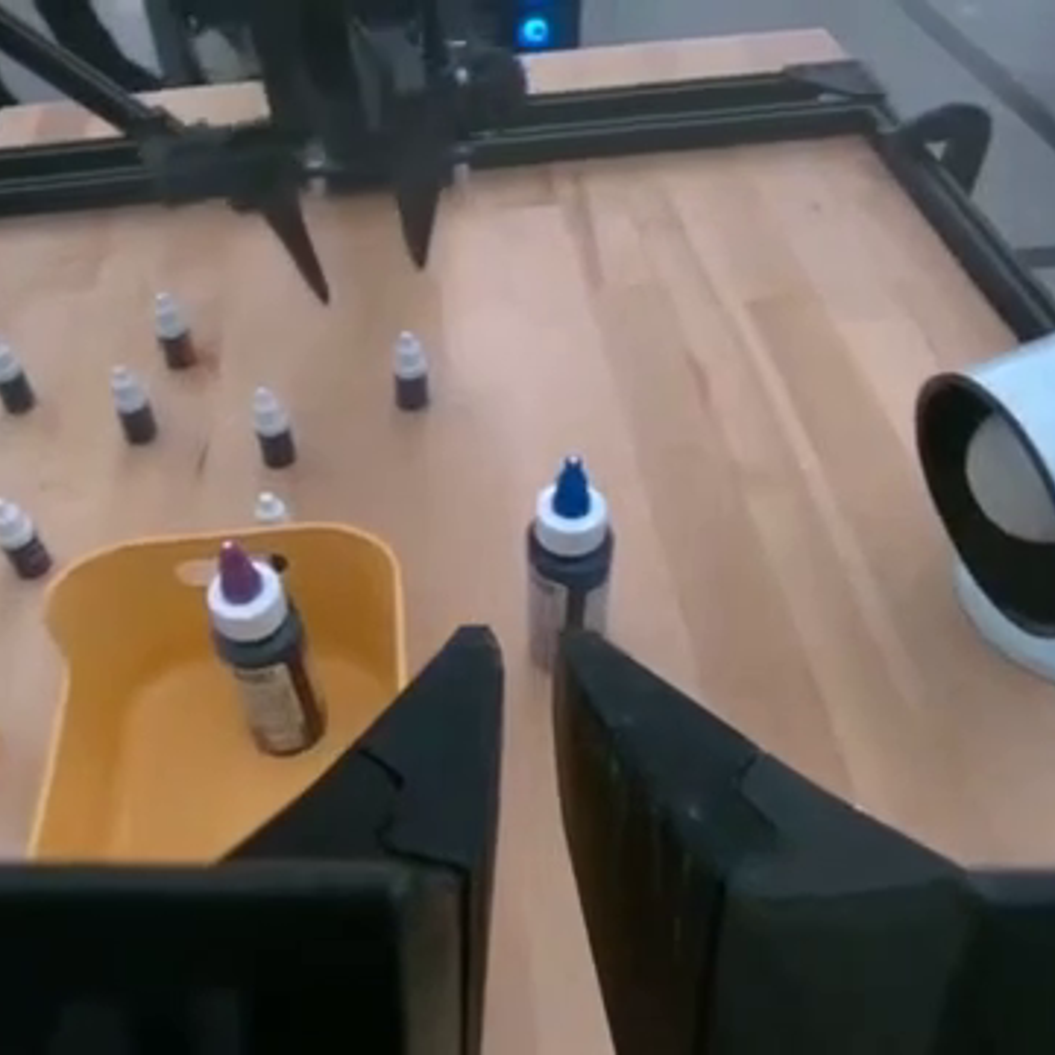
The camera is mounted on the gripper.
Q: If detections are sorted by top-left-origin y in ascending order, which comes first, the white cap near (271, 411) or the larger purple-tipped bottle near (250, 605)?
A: the white cap
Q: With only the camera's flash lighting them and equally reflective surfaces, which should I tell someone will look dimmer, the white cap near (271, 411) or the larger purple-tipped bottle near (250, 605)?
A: the white cap
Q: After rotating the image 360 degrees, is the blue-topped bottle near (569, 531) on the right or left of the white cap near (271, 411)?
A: right
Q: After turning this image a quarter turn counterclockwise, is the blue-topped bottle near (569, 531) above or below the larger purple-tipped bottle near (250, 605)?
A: above
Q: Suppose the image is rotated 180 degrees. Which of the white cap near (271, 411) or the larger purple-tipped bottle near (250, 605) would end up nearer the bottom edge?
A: the white cap
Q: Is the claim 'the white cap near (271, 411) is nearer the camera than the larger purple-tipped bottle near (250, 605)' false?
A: yes
